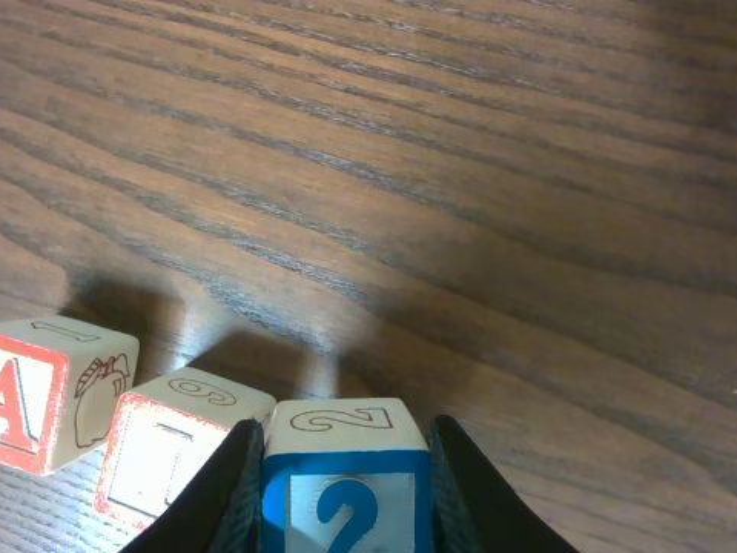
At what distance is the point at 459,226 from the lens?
130 mm

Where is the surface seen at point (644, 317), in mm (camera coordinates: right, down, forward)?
(67, 10, 126)

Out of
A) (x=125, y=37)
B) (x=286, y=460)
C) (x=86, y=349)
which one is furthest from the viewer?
(x=125, y=37)

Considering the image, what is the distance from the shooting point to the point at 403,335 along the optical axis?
0.132 meters

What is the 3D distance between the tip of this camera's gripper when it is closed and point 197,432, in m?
0.033

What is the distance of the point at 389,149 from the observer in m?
0.132

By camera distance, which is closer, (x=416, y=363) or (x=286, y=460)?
(x=286, y=460)

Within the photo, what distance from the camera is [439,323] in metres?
0.131

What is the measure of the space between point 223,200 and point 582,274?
97 mm

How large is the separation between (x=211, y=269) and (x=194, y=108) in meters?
0.046

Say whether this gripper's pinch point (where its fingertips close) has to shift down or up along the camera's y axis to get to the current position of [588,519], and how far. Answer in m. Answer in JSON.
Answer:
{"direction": "down", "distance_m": 0.027}

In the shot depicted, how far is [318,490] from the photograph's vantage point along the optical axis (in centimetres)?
8.4

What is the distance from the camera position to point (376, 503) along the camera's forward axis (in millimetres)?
85

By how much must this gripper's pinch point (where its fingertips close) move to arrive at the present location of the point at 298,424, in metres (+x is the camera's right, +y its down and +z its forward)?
(-0.007, -0.006, 0.001)

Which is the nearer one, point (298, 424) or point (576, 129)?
point (298, 424)

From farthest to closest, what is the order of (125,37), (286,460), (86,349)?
1. (125,37)
2. (86,349)
3. (286,460)

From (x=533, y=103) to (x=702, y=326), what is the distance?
0.068 m

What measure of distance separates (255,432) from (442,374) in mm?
59

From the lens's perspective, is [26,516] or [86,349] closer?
[86,349]

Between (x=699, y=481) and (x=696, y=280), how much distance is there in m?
0.049

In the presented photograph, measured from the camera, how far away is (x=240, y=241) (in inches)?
5.39

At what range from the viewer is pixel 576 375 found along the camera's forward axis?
5.03 inches

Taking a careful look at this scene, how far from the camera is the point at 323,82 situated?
0.134 m

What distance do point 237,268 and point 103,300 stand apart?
0.043 meters

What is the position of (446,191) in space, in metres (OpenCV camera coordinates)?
(0.020, -0.022, 0.131)

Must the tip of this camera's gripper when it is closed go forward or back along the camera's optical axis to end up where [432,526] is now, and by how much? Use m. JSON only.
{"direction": "back", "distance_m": 0.027}

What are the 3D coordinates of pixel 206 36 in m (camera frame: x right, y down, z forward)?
(-0.046, -0.068, 0.137)
